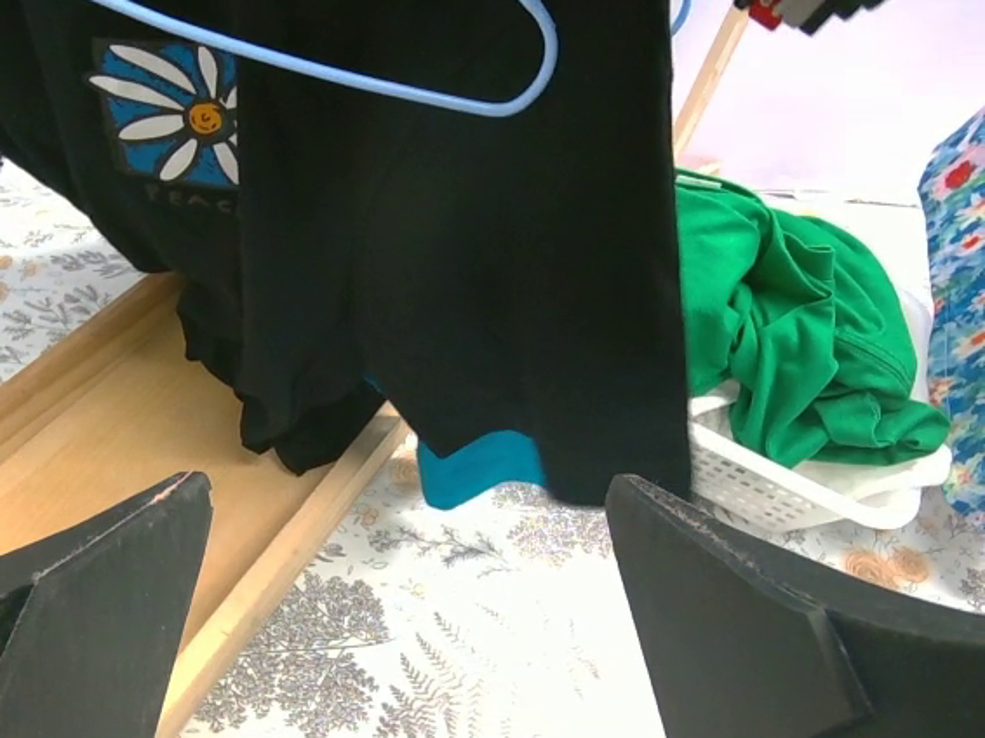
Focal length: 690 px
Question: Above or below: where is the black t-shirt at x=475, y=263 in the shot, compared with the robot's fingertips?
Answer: The black t-shirt at x=475, y=263 appears above the robot's fingertips in the shot.

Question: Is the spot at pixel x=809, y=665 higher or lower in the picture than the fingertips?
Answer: The spot at pixel x=809, y=665 is lower in the picture.

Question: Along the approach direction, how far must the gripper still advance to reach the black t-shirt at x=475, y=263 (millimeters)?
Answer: Estimated 143 millimeters.

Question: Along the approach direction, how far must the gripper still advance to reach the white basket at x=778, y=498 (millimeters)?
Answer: Estimated 172 millimeters.

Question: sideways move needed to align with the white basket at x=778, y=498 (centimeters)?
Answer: About 25.3 centimeters right, I think.

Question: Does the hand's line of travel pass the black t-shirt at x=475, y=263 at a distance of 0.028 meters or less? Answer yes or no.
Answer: no

